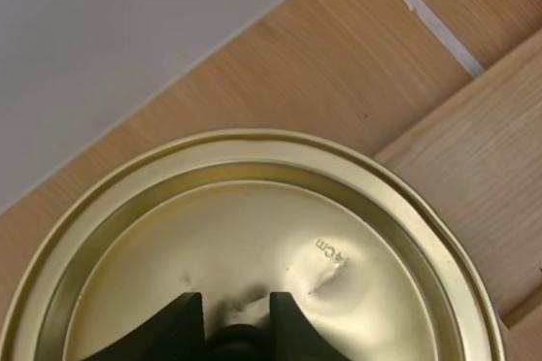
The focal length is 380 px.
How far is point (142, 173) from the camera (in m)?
0.137
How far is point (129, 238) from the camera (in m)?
0.142
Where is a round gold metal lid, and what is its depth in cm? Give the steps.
Location: (236, 216)
Endpoints: (40, 248), (489, 302)
Size in the image = sqrt((489 - 40)**2 + (302 - 248)**2) = 452 px
Real size ~ 15.6 cm
Distance = focal length * real size / size in the image = 380 * 15.6 / 452 = 13.1 cm
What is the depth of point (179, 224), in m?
0.141
